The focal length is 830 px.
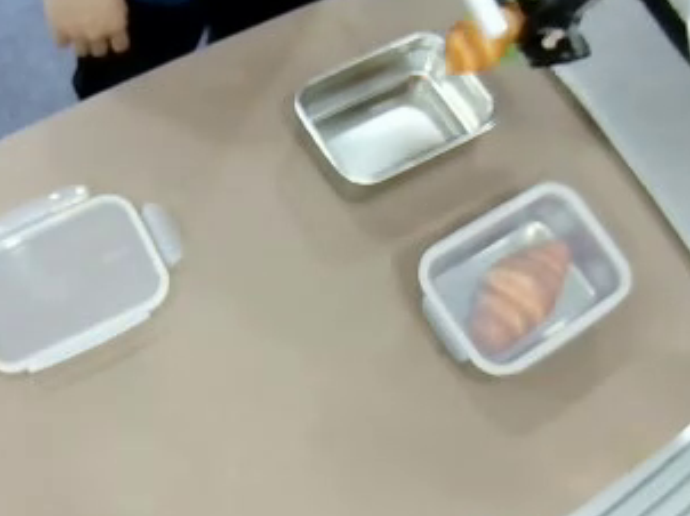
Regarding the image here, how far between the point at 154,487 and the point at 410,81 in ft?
1.63

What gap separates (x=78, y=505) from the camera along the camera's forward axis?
2.177ft

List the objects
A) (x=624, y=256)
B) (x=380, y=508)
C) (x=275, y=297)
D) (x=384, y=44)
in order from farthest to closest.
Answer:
1. (x=384, y=44)
2. (x=624, y=256)
3. (x=275, y=297)
4. (x=380, y=508)

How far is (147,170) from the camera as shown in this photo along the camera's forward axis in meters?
0.80

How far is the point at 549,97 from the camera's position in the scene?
2.989ft

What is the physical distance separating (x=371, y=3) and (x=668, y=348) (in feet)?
1.64

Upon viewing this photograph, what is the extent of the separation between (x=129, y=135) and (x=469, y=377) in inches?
16.20

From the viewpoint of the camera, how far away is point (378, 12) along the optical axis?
3.033ft

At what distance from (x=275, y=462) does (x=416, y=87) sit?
42.6 centimetres

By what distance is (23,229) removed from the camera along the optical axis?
75.0 centimetres

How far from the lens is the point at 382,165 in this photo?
842 millimetres

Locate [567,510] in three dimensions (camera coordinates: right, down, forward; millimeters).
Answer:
(211, 228, 726)

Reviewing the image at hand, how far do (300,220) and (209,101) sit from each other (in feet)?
0.54

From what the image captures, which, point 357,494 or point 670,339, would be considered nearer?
point 357,494

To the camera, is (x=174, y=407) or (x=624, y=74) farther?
(x=624, y=74)

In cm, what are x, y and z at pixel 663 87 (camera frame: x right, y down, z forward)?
(38.9, -20.8, 94.5)

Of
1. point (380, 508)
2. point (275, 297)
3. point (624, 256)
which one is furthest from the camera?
point (624, 256)

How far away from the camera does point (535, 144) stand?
88.0cm

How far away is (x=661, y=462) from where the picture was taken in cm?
90.0

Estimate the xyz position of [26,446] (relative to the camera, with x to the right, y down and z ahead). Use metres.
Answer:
(-0.278, 0.165, 0.677)

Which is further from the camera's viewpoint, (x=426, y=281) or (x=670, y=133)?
(x=670, y=133)

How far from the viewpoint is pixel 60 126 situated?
81.1 cm

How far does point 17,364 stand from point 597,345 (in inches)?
21.76
